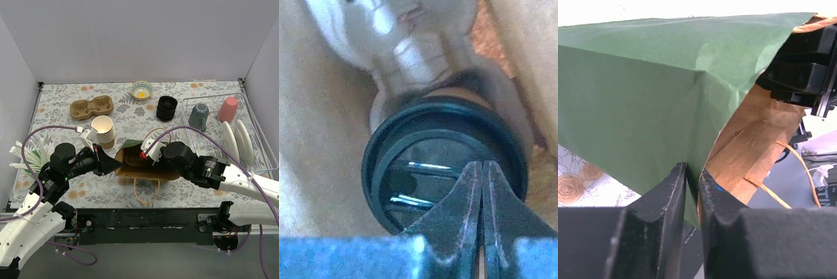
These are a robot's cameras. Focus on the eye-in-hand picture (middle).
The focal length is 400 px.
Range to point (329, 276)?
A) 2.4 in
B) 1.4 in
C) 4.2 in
B
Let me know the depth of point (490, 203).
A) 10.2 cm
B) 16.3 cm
A
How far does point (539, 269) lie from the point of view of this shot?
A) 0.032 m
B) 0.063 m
A
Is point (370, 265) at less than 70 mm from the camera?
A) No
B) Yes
B
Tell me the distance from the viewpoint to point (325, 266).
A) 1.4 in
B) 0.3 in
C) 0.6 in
A
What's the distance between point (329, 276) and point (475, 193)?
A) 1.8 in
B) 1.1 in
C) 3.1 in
C
